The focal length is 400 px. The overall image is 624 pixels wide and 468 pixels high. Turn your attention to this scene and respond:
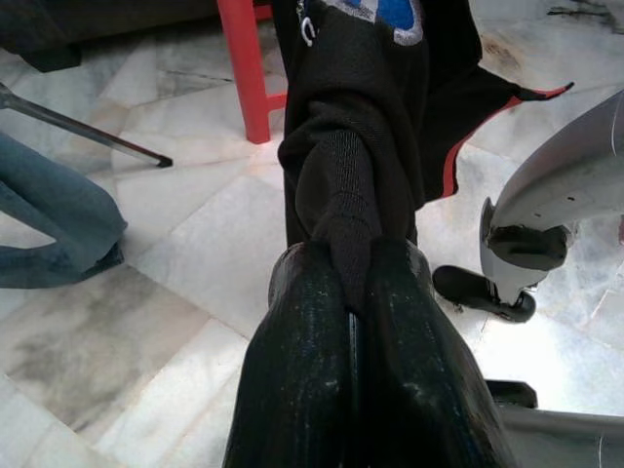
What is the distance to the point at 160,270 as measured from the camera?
0.798 meters

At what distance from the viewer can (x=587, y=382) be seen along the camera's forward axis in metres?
0.659

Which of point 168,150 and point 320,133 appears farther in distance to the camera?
point 168,150

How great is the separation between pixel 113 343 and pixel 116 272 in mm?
147

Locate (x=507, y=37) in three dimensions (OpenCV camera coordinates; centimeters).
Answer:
(51.8, -52.4, 102.1)

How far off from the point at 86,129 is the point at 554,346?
0.963 meters

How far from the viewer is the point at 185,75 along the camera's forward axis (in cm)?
101.9

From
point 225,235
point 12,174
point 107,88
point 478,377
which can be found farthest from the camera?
point 107,88

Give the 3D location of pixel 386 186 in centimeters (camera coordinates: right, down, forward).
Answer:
(2.2, -1.4, 11.6)

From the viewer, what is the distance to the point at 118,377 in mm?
710

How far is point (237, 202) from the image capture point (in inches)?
33.68

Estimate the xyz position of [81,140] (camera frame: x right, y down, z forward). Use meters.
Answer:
(-0.562, -0.230, 0.946)

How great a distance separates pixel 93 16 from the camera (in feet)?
3.050

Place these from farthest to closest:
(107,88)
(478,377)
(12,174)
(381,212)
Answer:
(107,88) → (12,174) → (381,212) → (478,377)

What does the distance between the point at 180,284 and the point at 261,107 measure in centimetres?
40.9

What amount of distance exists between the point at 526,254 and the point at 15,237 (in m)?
0.991

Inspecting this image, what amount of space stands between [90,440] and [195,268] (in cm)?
34.2

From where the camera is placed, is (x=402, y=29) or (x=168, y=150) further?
(x=168, y=150)

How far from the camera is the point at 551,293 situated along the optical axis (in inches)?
28.53

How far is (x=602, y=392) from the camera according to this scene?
65.1 cm

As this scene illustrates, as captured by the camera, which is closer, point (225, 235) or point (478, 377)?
point (478, 377)

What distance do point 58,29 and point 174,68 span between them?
269 mm

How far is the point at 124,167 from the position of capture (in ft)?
2.985
